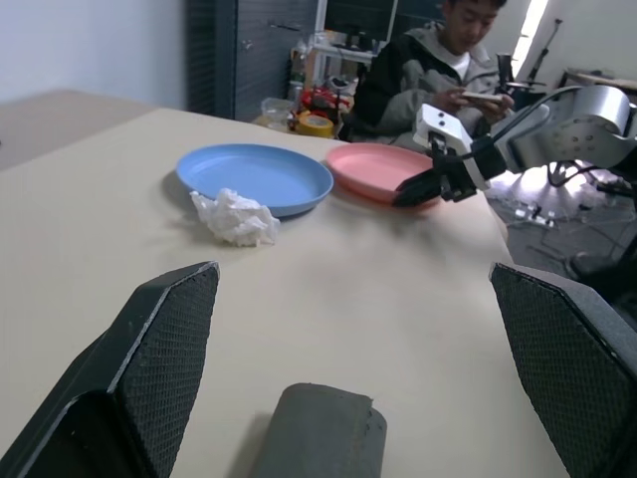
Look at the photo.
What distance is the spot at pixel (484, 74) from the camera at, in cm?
Around 125.4 centimetres.
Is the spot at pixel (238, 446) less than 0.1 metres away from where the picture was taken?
No.
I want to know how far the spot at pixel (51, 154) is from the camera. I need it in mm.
It's about 506 millimetres away.
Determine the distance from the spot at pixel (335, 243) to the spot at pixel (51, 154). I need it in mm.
Somewhere around 392 millimetres.
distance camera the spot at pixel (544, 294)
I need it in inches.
Somewhere near 3.1 inches.
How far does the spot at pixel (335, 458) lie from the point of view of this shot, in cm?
I'd say 18.7 centimetres.
